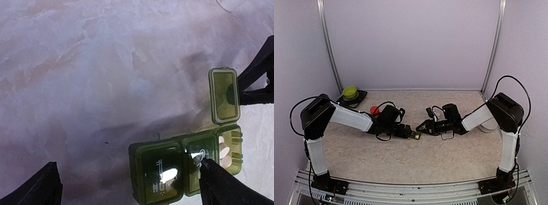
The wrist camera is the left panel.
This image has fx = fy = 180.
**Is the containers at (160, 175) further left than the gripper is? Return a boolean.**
False

